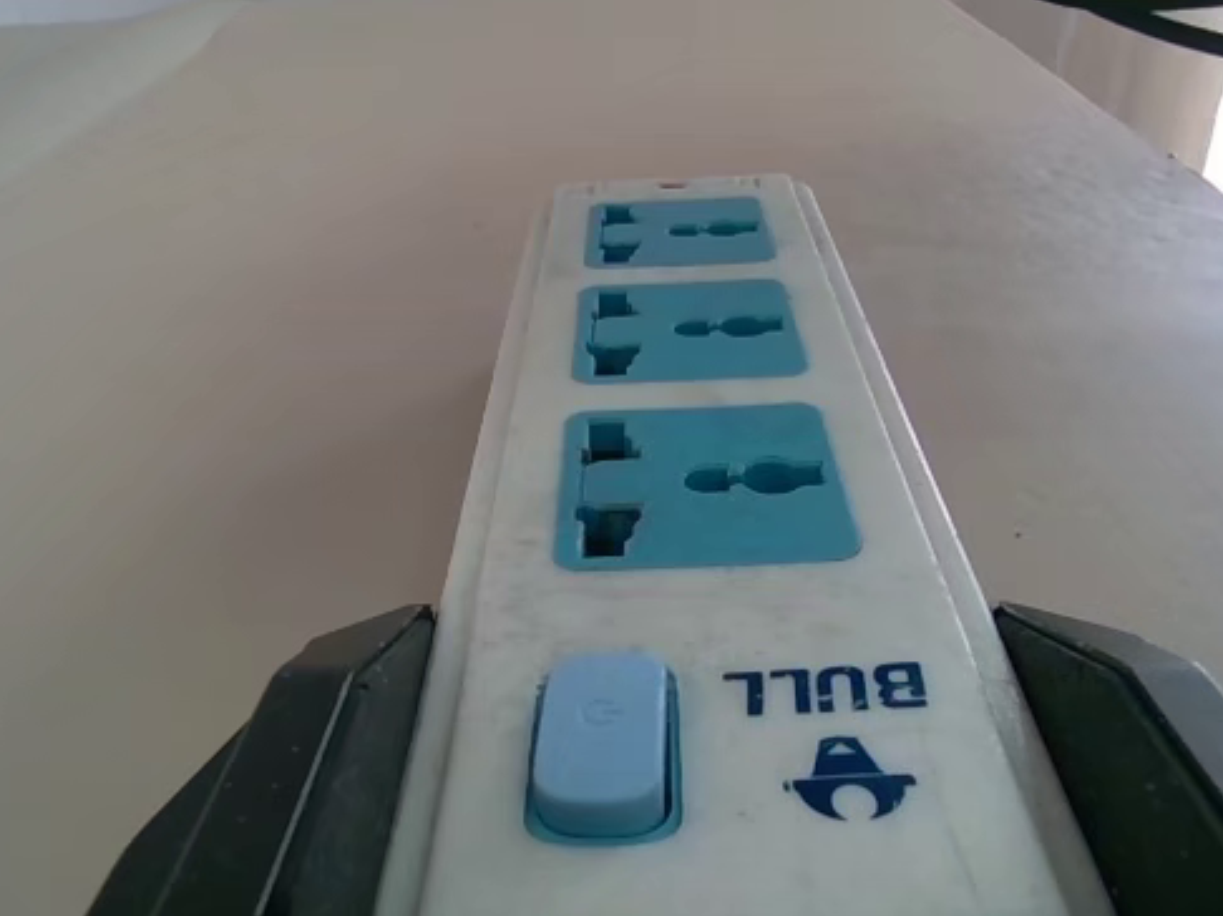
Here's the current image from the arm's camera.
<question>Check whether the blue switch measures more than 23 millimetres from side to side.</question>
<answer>No</answer>
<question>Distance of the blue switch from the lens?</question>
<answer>81 millimetres</answer>
